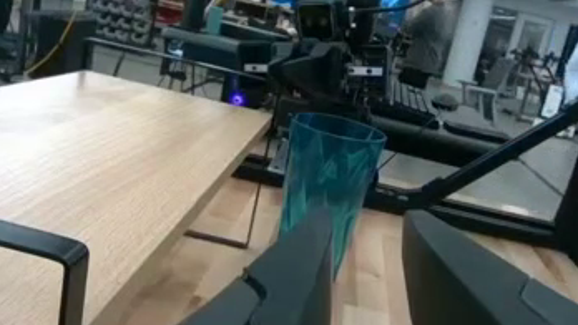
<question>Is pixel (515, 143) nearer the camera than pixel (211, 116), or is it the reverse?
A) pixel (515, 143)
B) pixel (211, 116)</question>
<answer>B</answer>
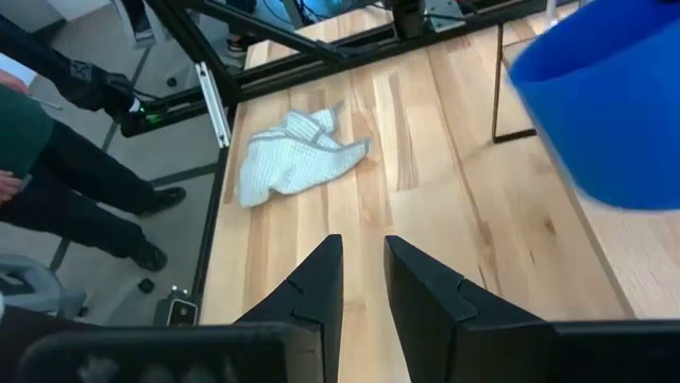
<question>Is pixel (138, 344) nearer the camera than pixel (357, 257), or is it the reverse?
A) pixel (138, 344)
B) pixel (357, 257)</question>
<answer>A</answer>
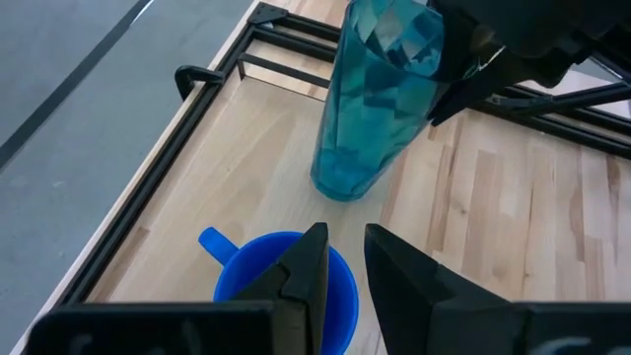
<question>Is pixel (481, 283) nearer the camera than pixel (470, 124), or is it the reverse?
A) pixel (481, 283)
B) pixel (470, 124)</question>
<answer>A</answer>
